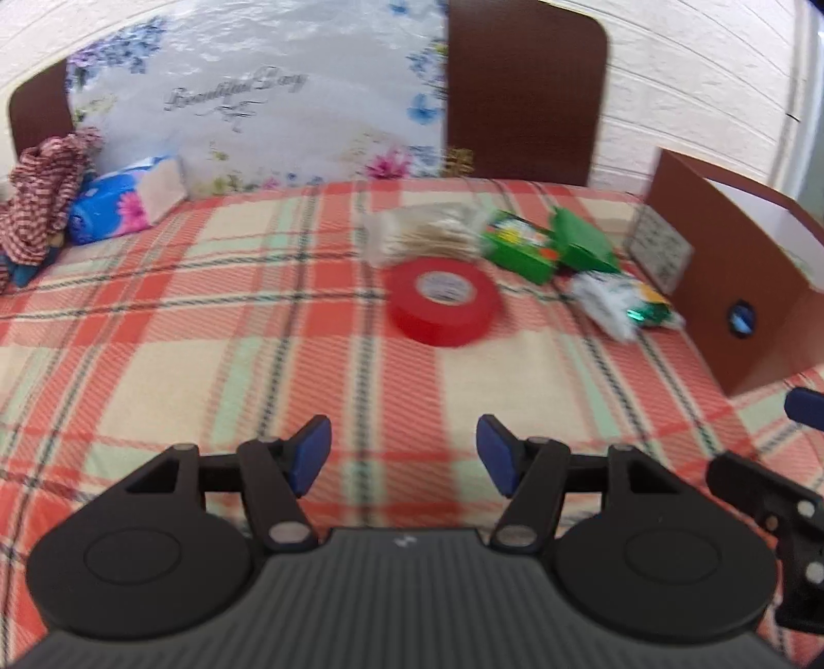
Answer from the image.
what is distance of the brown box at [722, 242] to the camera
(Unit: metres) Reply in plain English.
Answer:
Relative to the camera, the brown box at [722, 242] sits at a depth of 0.191 metres.
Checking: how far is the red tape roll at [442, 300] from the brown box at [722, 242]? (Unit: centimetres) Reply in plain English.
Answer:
A string stretched from the red tape roll at [442, 300] to the brown box at [722, 242] would measure 20.6 centimetres.
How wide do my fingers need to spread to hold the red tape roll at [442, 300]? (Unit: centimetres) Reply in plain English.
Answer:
A gripper closing on the red tape roll at [442, 300] needs an opening of about 7.0 centimetres.
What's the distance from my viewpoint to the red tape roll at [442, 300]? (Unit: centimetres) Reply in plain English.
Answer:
Along the camera's viewing axis, the red tape roll at [442, 300] is 23.6 centimetres out.
